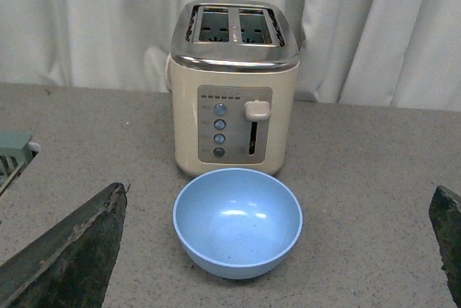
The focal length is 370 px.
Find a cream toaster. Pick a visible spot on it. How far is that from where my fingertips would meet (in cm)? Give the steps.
Where the fingertips would meet: pixel (277, 195), depth ~ 10.2 cm
Cream toaster: pixel (236, 86), depth ~ 40.8 cm
Forward = object depth - fingertip depth = 40.8 - 10.2 = 30.6 cm
Right of the fingertips ~ -1.5 cm
Down from the fingertips ~ -6.6 cm
Straight-line distance = sqrt(forward**2 + right**2 + down**2) = sqrt(30.6**2 + (-1.5)**2 + (-6.6)**2) = 31.3 cm
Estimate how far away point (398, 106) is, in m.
0.717
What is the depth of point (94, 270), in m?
0.082
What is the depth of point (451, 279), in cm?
8.8
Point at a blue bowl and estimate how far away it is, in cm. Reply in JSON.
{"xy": [237, 222], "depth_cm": 44.0}
